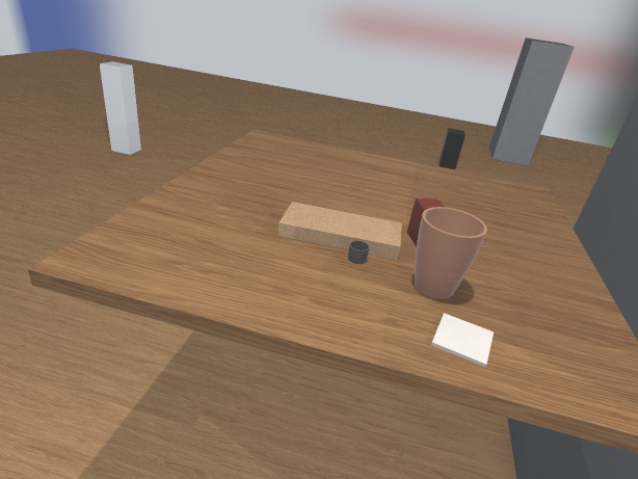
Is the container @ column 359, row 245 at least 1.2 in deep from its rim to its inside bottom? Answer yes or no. No
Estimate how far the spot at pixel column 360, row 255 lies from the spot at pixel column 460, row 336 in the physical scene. About 7.7 in
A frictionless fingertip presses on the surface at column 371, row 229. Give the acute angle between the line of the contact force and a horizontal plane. About 90 deg
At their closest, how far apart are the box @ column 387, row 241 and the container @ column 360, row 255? About 0.2 in
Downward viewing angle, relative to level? About 30 deg
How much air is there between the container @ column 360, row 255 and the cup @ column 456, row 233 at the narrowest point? About 3.0 in
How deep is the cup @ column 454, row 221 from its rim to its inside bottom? About 4.3 in
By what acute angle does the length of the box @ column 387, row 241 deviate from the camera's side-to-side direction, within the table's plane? About 11 deg
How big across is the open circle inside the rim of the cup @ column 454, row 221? About 3.2 in
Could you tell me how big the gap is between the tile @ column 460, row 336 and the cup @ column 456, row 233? About 1.4 in
